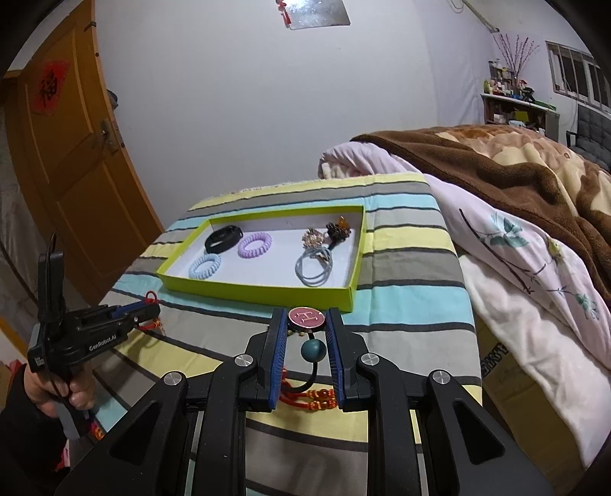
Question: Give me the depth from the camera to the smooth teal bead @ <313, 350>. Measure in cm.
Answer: 11.4 cm

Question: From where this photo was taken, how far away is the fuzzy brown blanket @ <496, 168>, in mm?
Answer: 407 mm

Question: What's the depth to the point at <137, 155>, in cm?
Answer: 106.9 cm

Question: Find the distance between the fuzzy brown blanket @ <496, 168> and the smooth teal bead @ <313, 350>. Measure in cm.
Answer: 62.0 cm

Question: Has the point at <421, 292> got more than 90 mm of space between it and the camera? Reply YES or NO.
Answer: YES

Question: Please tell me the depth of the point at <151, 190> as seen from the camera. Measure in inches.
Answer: 48.1 in

